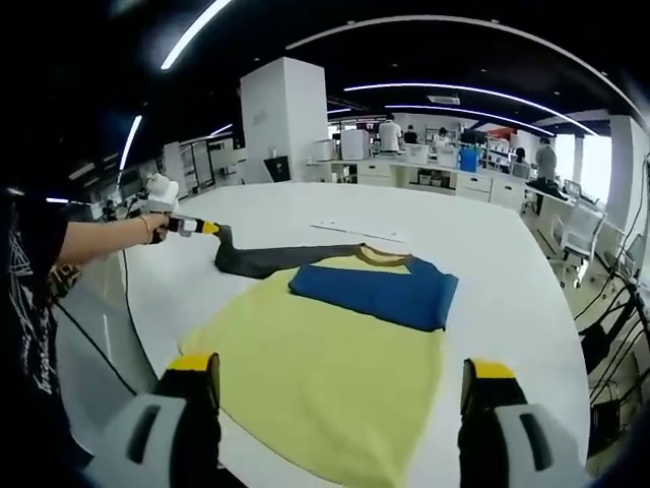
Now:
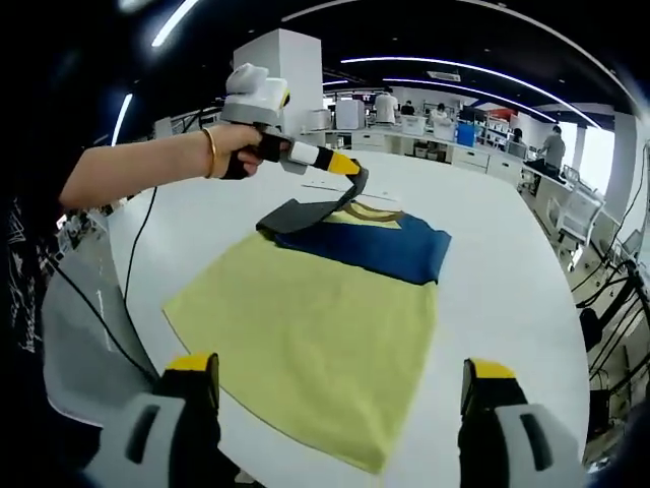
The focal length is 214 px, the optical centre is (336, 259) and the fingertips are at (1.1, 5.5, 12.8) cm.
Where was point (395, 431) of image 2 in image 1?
[404, 465]
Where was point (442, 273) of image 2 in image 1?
[449, 319]
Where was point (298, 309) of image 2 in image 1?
[311, 357]
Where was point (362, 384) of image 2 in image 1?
[372, 425]
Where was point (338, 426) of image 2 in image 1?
[351, 461]
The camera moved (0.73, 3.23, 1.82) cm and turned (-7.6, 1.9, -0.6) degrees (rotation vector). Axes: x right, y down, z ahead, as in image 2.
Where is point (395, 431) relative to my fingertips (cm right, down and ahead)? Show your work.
In image 1: (404, 465)
Lens distortion: too large to triangulate
Depth: about 14.0 cm
Right of the camera: about 5.3 cm
Down from the camera: about 15.3 cm
Offset = (right, down, depth) - fingertips = (5.3, 15.3, 14.0) - (1.1, 5.5, 12.8) = (4.2, 9.8, 1.2) cm
Between the fingers? no
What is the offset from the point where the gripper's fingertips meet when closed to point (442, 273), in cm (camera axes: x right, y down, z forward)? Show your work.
In image 1: (449, 319)
Lens distortion: too large to triangulate
Depth: about 29.8 cm
Right of the camera: about 16.2 cm
Down from the camera: about 2.2 cm
Offset = (right, down, depth) - fingertips = (16.2, 2.2, 29.8) - (1.1, 5.5, 12.8) = (15.1, -3.3, 17.0) cm
Between the fingers? no
